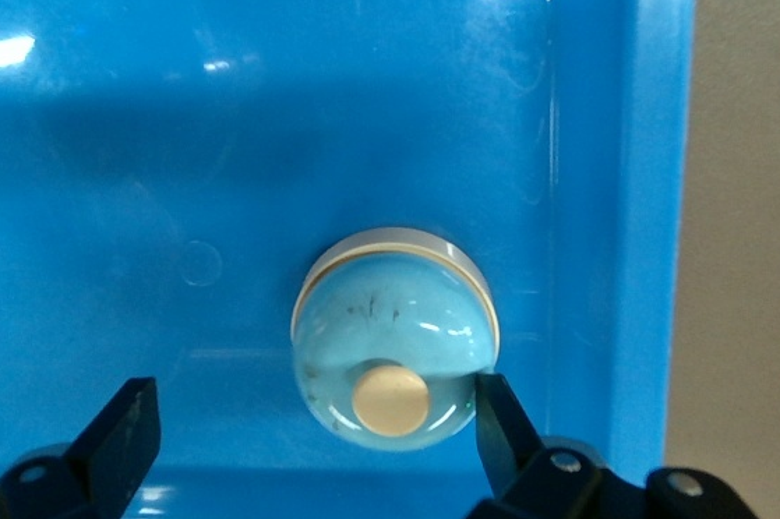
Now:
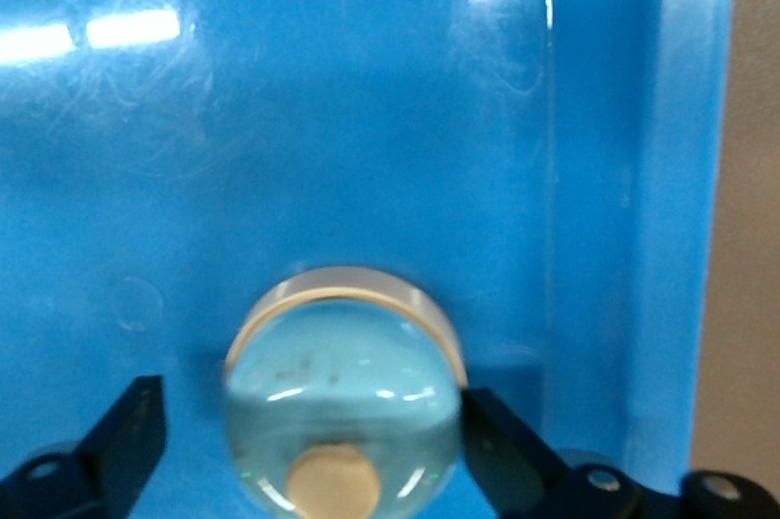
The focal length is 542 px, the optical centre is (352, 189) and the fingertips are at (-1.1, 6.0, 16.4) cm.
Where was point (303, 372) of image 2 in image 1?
[368, 308]
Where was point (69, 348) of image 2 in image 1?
[139, 302]
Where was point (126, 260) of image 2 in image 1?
[187, 226]
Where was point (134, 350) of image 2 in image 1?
[200, 302]
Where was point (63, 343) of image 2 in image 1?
[135, 297]
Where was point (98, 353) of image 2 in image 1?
[167, 305]
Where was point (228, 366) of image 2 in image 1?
[297, 309]
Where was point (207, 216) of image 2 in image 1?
[260, 187]
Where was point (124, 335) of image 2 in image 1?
[190, 290]
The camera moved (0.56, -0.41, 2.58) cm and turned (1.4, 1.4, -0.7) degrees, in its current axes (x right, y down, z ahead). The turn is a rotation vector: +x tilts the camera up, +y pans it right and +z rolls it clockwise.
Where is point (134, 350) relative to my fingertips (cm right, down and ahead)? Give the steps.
Same point in image 1: (200, 302)
Lens distortion: small
With the camera's turn undone = (200, 302) rotated by (-1.4, -1.4, 0.7) degrees = (183, 315)
Parallax in x = 183 - 134 = 49 px
Pixels from centre = 183 - 352 = -169 px
Depth = (focal length × move right - pixels from centre × move ahead) / parallax = (542 × 0.56 - (-169) × 2.58) / 49 = (303.52 - (-436.02)) / 49 = 739.54 / 49 = 15.1 cm
Right of the camera = (x - centre x) × depth / focal length = (134 - 352) × 15.1 / 542 = -6.1 cm
Down from the camera = (y - centre y) × depth / focal length = (350 - 189) × 15.1 / 542 = 4.5 cm
Offset = (right, down, depth) - fingertips = (-6.1, 4.5, 15.1) - (-1.1, 6.0, 16.4) = (-5.0, -1.5, -1.3) cm
Between the fingers? no
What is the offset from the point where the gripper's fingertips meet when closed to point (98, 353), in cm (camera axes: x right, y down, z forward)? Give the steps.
Same point in image 1: (167, 305)
Lens distortion: small
With the camera's turn undone = (167, 305) rotated by (-1.4, -1.4, 0.7) degrees = (150, 318)
Parallax in x = 150 - 98 = 52 px
Pixels from centre = 150 - 352 = -202 px
Depth = (focal length × move right - pixels from centre × move ahead) / parallax = (542 × 0.56 - (-202) × 2.58) / 52 = (303.52 - (-521.16)) / 52 = 824.68 / 52 = 15.9 cm
Right of the camera = (x - centre x) × depth / focal length = (98 - 352) × 15.9 / 542 = -7.5 cm
Down from the camera = (y - centre y) × depth / focal length = (353 - 189) × 15.9 / 542 = 4.8 cm
Offset = (right, down, depth) - fingertips = (-7.5, 4.8, 15.9) - (-1.1, 6.0, 16.4) = (-6.4, -1.2, -0.5) cm
Between the fingers? no
